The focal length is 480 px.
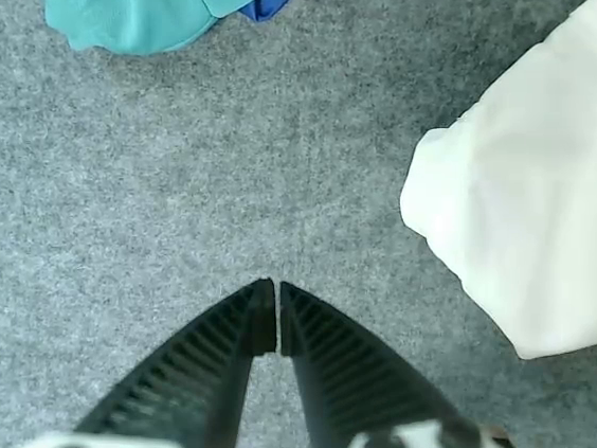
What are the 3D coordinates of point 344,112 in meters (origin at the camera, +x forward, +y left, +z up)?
(0.207, -0.020, 0.048)

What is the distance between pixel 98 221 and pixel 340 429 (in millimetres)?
183

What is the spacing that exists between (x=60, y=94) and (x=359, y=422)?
0.190m

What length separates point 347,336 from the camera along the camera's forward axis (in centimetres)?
10.9

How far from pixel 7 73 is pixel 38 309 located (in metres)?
0.116

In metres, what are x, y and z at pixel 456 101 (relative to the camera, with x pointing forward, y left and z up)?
(0.206, -0.068, 0.052)

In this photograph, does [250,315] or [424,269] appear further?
[424,269]

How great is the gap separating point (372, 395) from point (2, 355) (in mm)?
242

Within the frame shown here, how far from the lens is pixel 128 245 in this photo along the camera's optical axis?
0.770ft

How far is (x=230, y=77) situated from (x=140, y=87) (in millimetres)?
39

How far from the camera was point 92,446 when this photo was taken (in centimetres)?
7.4

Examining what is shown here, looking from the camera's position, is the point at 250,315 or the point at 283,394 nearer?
the point at 250,315

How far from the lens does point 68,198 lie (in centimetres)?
22.5

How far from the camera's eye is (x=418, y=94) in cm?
20.5

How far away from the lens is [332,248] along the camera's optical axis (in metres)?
0.223

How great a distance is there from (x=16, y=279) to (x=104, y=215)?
0.059m

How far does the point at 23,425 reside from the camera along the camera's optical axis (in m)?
0.277

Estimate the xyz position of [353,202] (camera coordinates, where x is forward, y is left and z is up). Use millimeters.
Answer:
(217, -25, 10)

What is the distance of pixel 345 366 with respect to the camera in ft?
0.327

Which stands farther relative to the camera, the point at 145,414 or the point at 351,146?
the point at 351,146

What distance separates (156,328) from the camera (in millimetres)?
248
